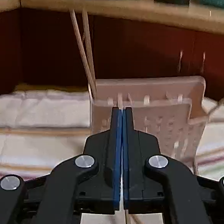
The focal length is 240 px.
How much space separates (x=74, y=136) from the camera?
46.6 cm

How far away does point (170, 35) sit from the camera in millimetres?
725

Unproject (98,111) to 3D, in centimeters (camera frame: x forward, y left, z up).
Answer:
(30.8, 1.7, 0.0)

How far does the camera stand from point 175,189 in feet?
0.239

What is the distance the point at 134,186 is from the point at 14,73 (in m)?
1.025

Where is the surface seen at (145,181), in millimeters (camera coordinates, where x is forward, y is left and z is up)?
(81, -11, -25)

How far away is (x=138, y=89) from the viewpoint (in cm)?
36.3

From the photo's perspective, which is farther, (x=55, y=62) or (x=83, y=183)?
(x=55, y=62)

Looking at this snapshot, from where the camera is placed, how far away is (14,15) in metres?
0.869

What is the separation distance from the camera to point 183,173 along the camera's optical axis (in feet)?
0.259

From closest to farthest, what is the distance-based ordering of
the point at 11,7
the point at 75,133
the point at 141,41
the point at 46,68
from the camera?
the point at 75,133
the point at 141,41
the point at 11,7
the point at 46,68

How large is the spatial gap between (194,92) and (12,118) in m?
0.386

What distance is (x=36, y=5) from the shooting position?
2.766 ft

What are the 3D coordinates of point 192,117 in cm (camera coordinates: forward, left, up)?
(38.3, -13.4, -1.3)

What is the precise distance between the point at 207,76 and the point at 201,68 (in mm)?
33

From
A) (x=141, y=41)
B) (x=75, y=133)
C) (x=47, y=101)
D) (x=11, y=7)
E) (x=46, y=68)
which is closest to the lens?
(x=75, y=133)

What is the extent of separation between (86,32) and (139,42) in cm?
49.3

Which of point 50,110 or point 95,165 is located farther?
point 50,110

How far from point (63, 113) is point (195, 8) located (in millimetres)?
659

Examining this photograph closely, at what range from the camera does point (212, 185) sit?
0.257ft

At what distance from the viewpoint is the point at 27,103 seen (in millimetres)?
566

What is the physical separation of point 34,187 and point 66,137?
38.3 centimetres

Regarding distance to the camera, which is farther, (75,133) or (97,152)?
(75,133)
